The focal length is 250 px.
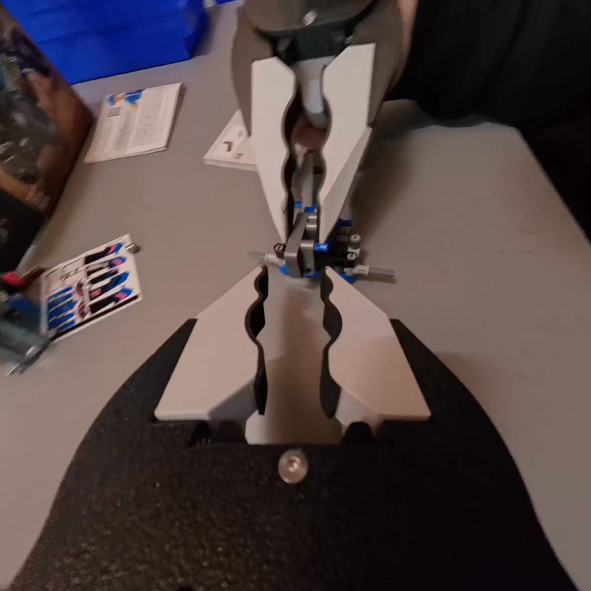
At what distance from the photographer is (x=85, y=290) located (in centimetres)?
21.2

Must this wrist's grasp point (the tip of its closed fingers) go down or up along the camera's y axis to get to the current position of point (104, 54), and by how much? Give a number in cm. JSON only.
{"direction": "up", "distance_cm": 34.2}

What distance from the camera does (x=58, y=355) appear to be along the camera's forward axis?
0.617 ft

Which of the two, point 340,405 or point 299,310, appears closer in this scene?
point 340,405

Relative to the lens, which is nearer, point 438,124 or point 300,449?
point 300,449

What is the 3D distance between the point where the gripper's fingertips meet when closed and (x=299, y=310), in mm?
34

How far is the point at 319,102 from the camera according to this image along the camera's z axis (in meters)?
0.164

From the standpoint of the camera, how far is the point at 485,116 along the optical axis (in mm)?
232

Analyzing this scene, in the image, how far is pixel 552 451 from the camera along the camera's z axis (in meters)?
0.122

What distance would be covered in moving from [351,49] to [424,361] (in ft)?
0.516

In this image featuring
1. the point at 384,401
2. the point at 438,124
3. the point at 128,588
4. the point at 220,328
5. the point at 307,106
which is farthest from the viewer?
the point at 438,124

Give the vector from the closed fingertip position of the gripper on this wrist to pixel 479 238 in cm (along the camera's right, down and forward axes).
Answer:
(13.2, -2.6, 2.5)

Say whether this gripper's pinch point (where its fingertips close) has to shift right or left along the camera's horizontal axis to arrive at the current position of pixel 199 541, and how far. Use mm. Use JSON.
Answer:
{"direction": "left", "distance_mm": 16}

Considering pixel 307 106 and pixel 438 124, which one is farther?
pixel 438 124

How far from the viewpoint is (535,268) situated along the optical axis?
162 mm

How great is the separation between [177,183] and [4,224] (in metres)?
0.152

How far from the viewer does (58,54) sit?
1.195ft

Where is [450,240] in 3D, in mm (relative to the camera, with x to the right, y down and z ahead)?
(113, -40, 180)

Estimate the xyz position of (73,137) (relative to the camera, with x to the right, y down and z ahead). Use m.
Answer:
(-0.267, -0.191, 0.299)

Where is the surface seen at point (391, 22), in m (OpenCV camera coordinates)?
(0.048, -0.136, 0.124)

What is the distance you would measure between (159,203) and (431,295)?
0.841 feet

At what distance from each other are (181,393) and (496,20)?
0.304 m

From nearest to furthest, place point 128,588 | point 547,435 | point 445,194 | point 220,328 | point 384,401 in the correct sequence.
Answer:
point 128,588, point 384,401, point 220,328, point 547,435, point 445,194

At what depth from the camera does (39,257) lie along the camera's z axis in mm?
238

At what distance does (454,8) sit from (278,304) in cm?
24.2

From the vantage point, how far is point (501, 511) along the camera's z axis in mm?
47

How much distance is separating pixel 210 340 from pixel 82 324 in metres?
0.180
